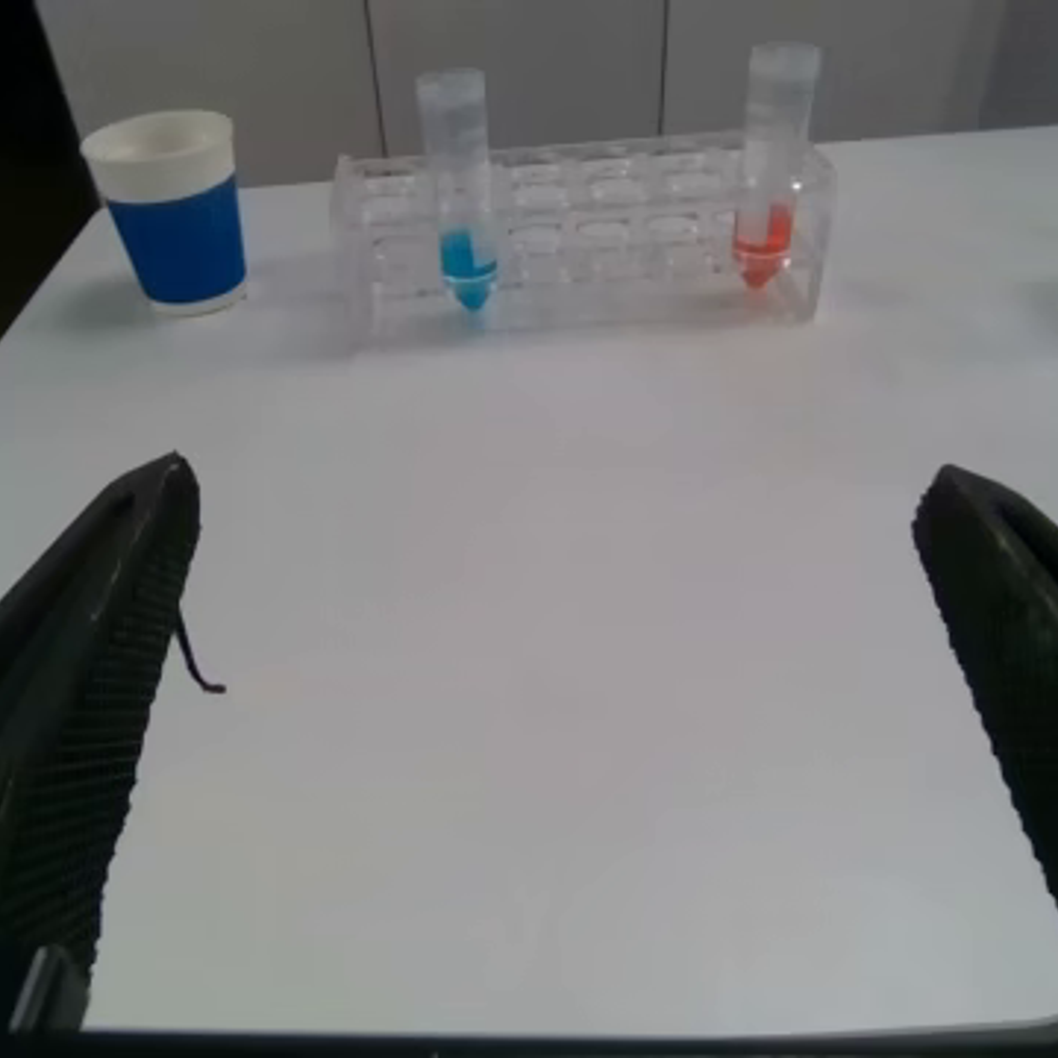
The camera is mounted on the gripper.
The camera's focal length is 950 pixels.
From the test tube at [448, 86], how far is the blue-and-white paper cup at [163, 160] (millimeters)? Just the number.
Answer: 146
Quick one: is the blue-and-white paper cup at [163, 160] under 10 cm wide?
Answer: Yes
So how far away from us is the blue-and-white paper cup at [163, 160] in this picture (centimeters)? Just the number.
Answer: 46.7
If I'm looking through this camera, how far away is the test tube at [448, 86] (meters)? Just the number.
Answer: 0.440
